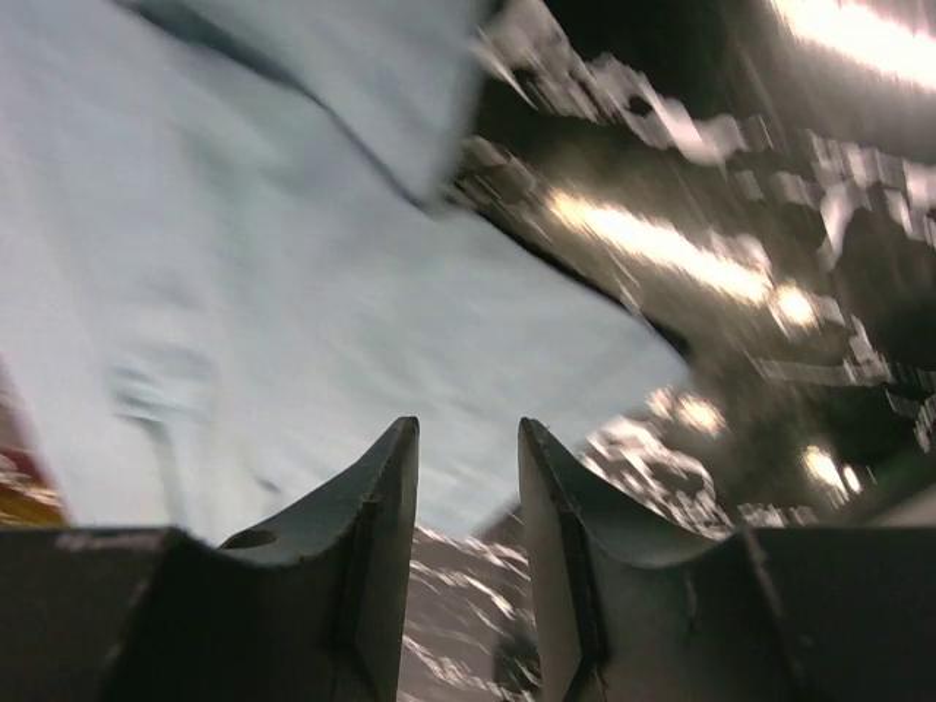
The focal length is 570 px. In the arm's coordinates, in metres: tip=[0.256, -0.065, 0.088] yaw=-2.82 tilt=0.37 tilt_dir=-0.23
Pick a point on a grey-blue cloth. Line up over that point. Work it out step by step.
Grey-blue cloth: at (228, 296)
Going straight down, the gripper lands at: (536, 280)
Offset right in the picture ≈ -0.137 m
Offset up in the picture ≈ -0.028 m
Picture right, in the arm's axes = (cos(yaw), sin(yaw)) = (cos(-2.82), sin(-2.82)) = (-0.949, -0.316)
Picture up, in the arm's axes = (-sin(yaw), cos(yaw)) = (0.316, -0.949)
Move = offset right × picture right + offset up × picture up = -0.137 × (-0.949, -0.316) + (-0.028) × (0.316, -0.949) = (0.121, 0.070) m
New position = tip + move = (0.256, -0.065) + (0.121, 0.070) = (0.377, 0.005) m
Length of the move = √(0.121² + 0.070²) = 0.140 m
Lined up to begin with (within 0.02 m)? 0.140 ≥ 0.02, so no
